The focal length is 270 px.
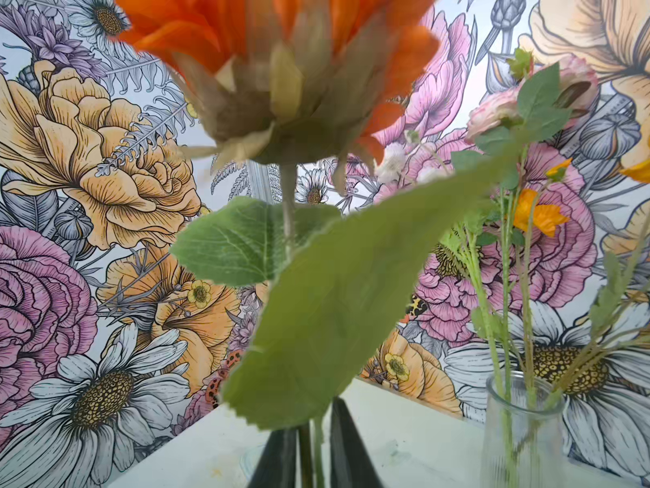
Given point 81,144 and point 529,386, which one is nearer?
point 529,386

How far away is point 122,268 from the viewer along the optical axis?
517mm

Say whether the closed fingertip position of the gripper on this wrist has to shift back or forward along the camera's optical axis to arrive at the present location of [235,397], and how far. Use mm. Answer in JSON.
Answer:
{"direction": "back", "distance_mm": 17}

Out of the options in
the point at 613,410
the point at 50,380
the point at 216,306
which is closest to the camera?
the point at 613,410

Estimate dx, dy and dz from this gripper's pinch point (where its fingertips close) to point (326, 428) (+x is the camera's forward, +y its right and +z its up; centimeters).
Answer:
(-0.5, 0.4, -0.3)

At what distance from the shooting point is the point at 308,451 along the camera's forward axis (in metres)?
0.085

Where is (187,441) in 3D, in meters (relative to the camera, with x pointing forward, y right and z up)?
(0.528, -0.281, -0.375)

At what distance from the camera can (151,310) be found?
55.6cm

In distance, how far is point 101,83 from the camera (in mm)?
496

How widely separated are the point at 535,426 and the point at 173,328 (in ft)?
2.081

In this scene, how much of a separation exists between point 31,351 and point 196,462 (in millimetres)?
330

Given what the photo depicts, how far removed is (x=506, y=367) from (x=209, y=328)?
599 mm

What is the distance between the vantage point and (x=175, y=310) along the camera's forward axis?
0.593m

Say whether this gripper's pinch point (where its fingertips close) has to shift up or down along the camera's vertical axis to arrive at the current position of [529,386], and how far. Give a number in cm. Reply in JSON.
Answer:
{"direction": "down", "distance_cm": 9.5}

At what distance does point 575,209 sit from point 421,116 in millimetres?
260

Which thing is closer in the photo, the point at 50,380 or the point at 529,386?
the point at 529,386

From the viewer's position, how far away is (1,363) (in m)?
0.395

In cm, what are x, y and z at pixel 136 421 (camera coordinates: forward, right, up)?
(53.0, -38.8, -33.9)

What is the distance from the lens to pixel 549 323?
433mm

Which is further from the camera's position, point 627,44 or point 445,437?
point 445,437

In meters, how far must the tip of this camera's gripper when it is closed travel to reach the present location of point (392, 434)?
0.505

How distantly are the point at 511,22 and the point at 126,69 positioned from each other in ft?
2.145

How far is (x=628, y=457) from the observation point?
0.401m

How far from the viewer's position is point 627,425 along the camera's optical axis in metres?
0.396

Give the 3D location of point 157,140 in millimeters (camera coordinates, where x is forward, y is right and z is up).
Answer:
(565, -353, 200)

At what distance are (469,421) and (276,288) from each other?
0.601m

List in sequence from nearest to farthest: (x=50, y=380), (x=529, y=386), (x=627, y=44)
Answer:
(x=529, y=386)
(x=627, y=44)
(x=50, y=380)
